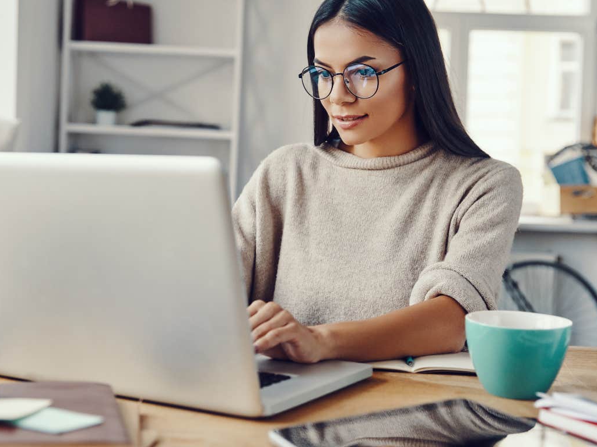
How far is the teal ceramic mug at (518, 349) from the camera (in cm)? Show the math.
Endpoints: (465, 339), (570, 339)
Physical size: about 11.3 cm
Size in the image = 570 - 465 = 105 px
Focal length: about 740 px
Depth = focal length * physical size / size in the image = 740 * 11.3 / 105 = 79.6 cm
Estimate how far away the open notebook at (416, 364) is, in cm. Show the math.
Endpoints: (370, 364), (472, 363)
Physical size: about 13.1 cm
Size in the image = sqrt((472 - 370)^2 + (364 - 363)^2) = 102 px
Depth = focal length * physical size / size in the image = 740 * 13.1 / 102 = 95.0 cm
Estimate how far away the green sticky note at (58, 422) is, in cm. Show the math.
Endpoints: (13, 424), (103, 418)
Physical size: about 7.2 cm
Size in the image = sqrt((103 - 13)^2 + (424 - 418)^2) = 90 px
Depth = focal length * physical size / size in the image = 740 * 7.2 / 90 = 59.2 cm
